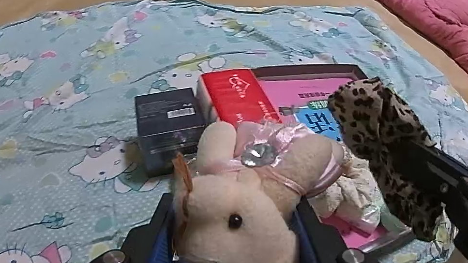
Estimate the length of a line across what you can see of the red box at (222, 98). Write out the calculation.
True size: about 7.7 cm
Opposite edges: (199, 101), (265, 94)
Size in pixels = sqrt((265 - 199)^2 + (101 - 94)^2) = 66 px
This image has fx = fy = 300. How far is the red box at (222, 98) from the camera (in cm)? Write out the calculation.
Depth = focal length * true size / size in pixels = 300 * 7.7 / 66 = 35.0 cm
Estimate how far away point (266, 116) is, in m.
0.32
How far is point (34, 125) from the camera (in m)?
0.36
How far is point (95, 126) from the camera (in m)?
0.38
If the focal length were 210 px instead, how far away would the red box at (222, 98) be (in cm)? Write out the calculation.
Depth = focal length * true size / size in pixels = 210 * 7.7 / 66 = 24.5 cm
